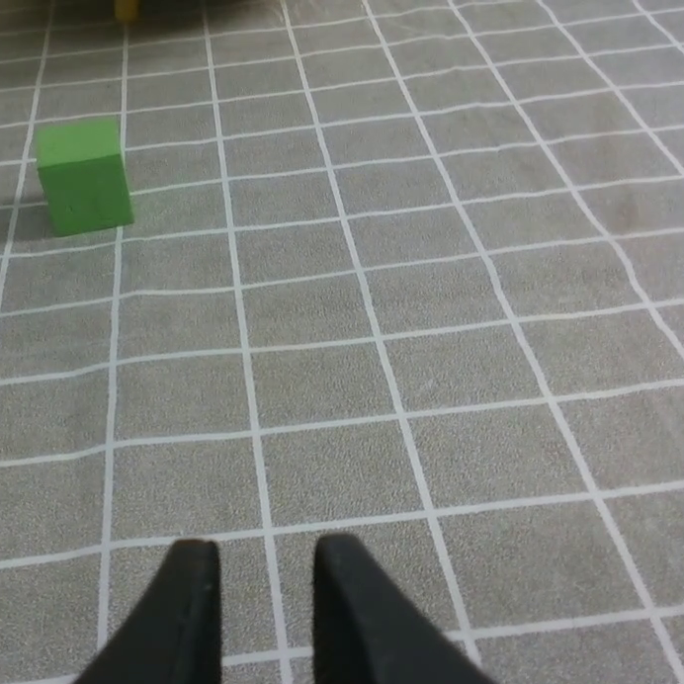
Not the length, the width: how wide is the green cube (mm)? No need to be exact. Format: JSON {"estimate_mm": 35}
Looking at this photo, what's the depth of the green cube (mm)? No need to be exact. Format: JSON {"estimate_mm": 388}
